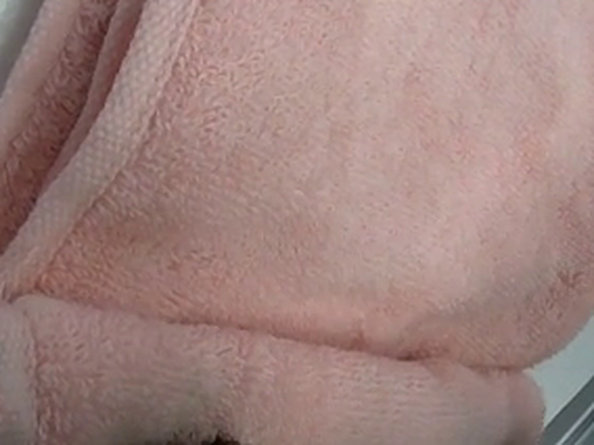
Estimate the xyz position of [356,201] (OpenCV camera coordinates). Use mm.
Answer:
(11, -4, 158)

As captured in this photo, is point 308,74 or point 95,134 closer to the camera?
point 95,134

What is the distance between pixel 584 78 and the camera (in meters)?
0.20

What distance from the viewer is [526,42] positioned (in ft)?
0.59

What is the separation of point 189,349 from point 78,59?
0.159ft

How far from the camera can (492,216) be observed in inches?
7.51

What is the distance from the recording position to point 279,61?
13.6cm

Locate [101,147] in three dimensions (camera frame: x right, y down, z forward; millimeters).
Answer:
(-29, -11, 119)

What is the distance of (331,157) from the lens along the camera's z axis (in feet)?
0.49

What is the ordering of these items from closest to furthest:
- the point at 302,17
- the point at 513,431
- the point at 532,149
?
the point at 302,17 < the point at 532,149 < the point at 513,431

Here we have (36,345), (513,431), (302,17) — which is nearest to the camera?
(36,345)

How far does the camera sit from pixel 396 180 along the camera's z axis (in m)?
0.16

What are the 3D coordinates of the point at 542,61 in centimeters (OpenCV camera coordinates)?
(5.2, -3.4, 18.6)

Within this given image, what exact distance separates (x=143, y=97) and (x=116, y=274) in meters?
0.03

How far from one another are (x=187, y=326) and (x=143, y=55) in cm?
4.4

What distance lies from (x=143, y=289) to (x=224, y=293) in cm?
1.7

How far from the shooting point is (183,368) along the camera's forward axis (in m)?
0.13

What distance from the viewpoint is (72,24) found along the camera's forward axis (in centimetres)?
11.8

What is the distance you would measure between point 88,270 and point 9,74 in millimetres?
31

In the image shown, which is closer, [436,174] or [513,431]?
[436,174]

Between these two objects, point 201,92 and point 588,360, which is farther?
point 588,360

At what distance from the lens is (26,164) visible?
0.12 meters
